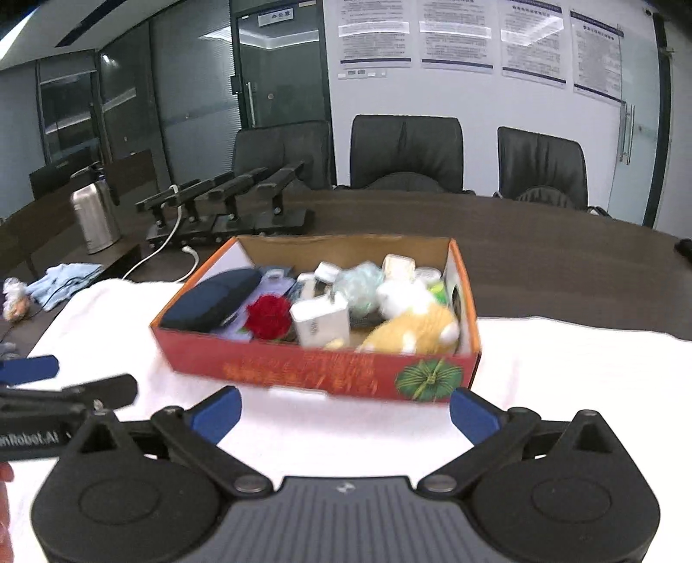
Length of the straight line joining the spot at pixel (220, 358) and the spot at pixel (527, 242)? Measure in centimetres. 59.3 centimeters
Along the viewing direction, how far away is the spot at pixel (466, 102)? Measure in centimetres. 211.4 centimeters
How far off is the spot at pixel (220, 358) from whoever took this picture? Measure in centimetres. 29.6 centimeters
How far is the spot at pixel (328, 85) from where the picture was taken? Measure in centimetres. 229.3 centimeters
camera distance: the spot at pixel (543, 252) less than the spot at pixel (422, 351)? nope
What depth would a depth sensor at the camera report for the spot at pixel (81, 305)? Measure in centimetres. 42.7 centimeters
The spot at pixel (527, 242) — depth? Measure in centimetres. 57.2 centimeters
What's the straight distance from the spot at pixel (543, 252) over to the spot at pixel (466, 102)? Measure in centimetres. 234.2 centimeters
